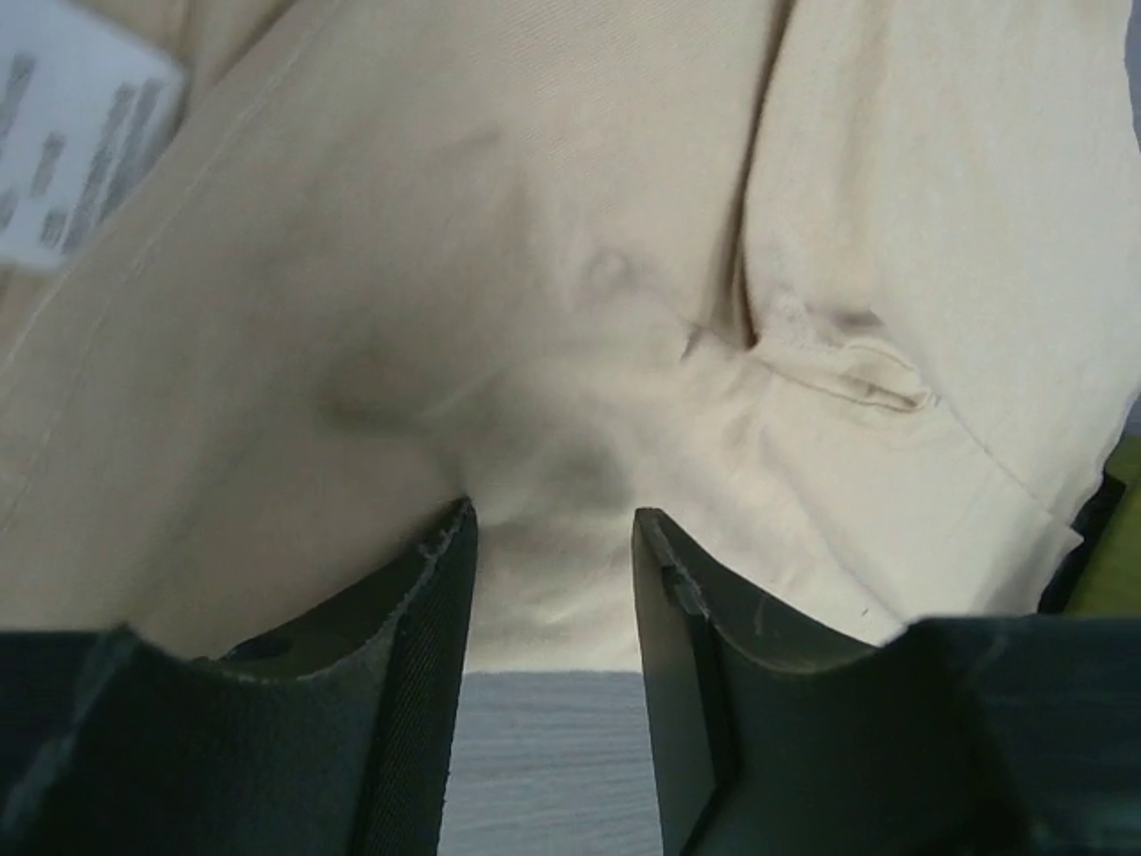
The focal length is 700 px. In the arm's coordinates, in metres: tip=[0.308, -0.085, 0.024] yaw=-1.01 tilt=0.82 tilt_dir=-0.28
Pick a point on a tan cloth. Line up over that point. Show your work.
Tan cloth: at (535, 268)
Going straight down, the gripper lands at: (521, 497)
Gap right in the image: about 0.004 m
Gap up in the image: about 0.050 m
Image right, in the arm's axes = (cos(yaw), sin(yaw)) = (cos(-1.01), sin(-1.01)) = (0.532, -0.847)
Image up, in the arm's axes = (-sin(yaw), cos(yaw)) = (0.847, 0.532)
Move = gap right * image right + gap up * image up = 0.004 * (0.532, -0.847) + 0.050 * (0.847, 0.532) = (0.044, 0.023) m
Target = tip + move = (0.308, -0.085) + (0.044, 0.023) = (0.352, -0.062) m
Distance to move = sqrt(0.044^2 + 0.023^2) = 0.050 m
Lined up to begin with (within 0.02 m)? 0.050 >= 0.02, so no
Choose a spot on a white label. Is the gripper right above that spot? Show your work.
White label: at (72, 143)
Going straight down, the gripper lands at: (521, 497)
Gap right in the image: about -0.070 m
Gap up in the image: about 0.073 m
Image right, in the arm's axes = (cos(yaw), sin(yaw)) = (cos(-1.01), sin(-1.01)) = (0.532, -0.847)
Image up, in the arm's axes = (-sin(yaw), cos(yaw)) = (0.847, 0.532)
Move = gap right * image right + gap up * image up = -0.070 * (0.532, -0.847) + 0.073 * (0.847, 0.532) = (0.025, 0.098) m
Target = tip + move = (0.308, -0.085) + (0.025, 0.098) = (0.333, 0.013) m
Distance to move = sqrt(0.025^2 + 0.098^2) = 0.101 m
Lined up (within 0.02 m)? 0.101 >= 0.02, so no
